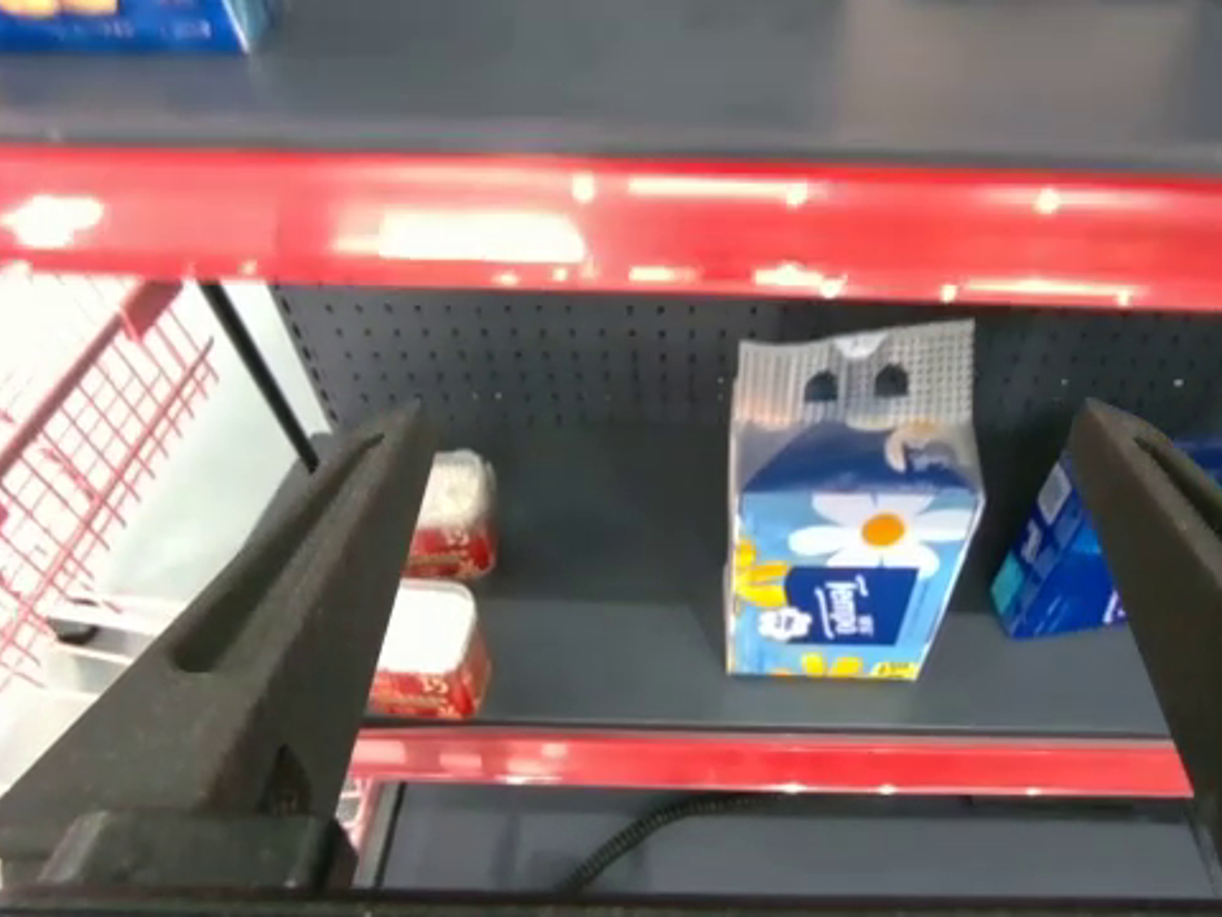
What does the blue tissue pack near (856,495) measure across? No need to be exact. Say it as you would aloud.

One hundred thirty-five millimetres.

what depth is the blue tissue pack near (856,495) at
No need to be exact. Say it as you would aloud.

Four hundred fifty-two millimetres.

